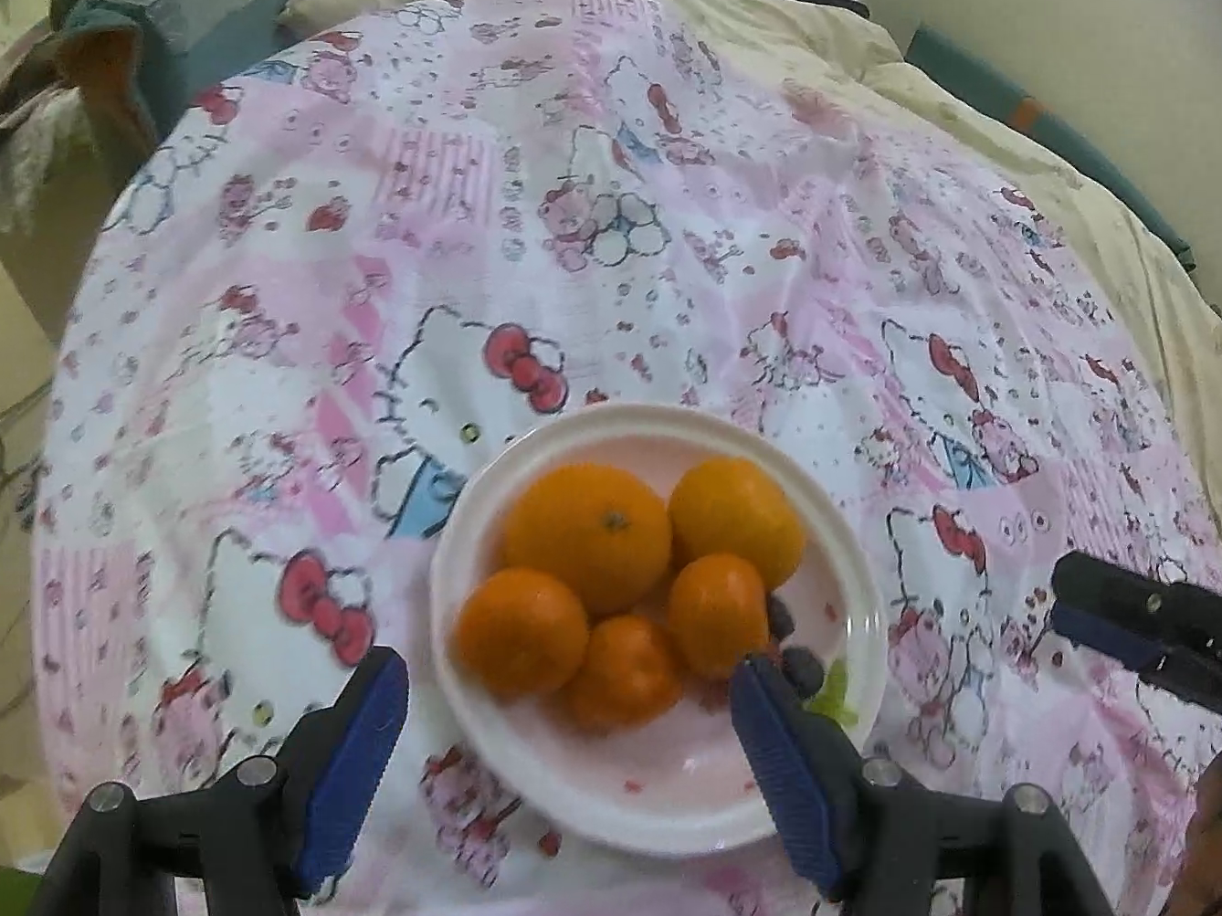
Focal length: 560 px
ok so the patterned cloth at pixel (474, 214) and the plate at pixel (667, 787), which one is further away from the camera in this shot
The patterned cloth
